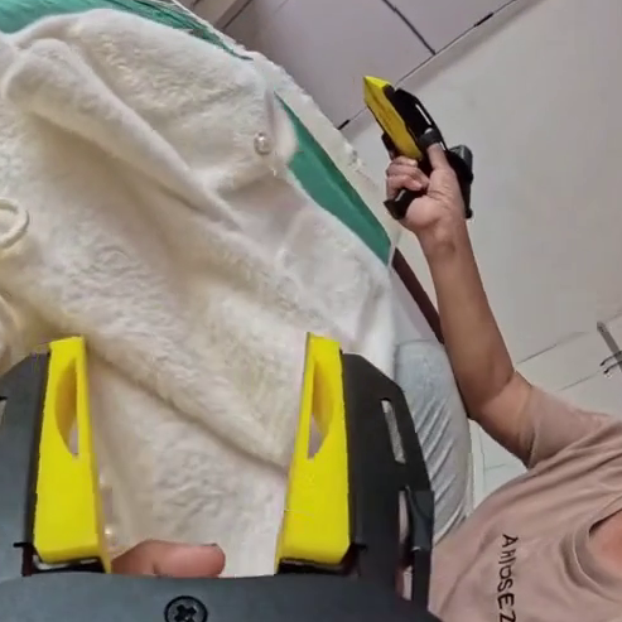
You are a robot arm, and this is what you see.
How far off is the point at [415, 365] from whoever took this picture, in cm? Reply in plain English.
The point at [415, 365] appears at a camera distance of 51.1 cm.
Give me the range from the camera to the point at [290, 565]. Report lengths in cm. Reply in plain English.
Seen from the camera, the point at [290, 565] lies at a depth of 6.2 cm.
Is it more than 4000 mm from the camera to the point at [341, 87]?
No
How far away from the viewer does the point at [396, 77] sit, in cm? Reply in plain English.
The point at [396, 77] sits 197.5 cm from the camera.
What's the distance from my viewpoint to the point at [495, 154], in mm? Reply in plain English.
The estimated depth of the point at [495, 154] from the camera is 2089 mm.
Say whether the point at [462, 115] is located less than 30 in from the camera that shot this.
No
